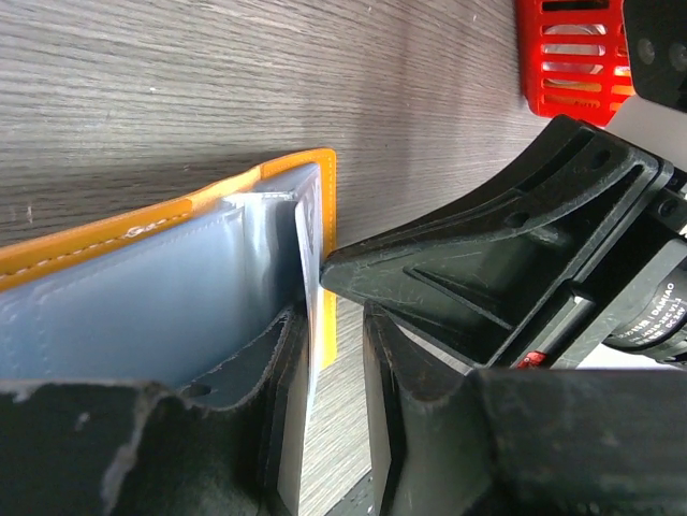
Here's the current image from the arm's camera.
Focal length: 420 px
The distance from the camera to the point at (569, 254) comes out to 15.1 cm.
The distance from the camera to the point at (59, 143) comes out to 10.1 cm.
The distance from the camera to the point at (112, 235) comes out to 11.1 cm.
The distance from the camera to the point at (667, 373) comes out to 3.5 cm.
The distance from the camera to the point at (546, 348) comes out to 16.7 cm.
The distance from the camera to the point at (538, 289) comes out to 16.0 cm.
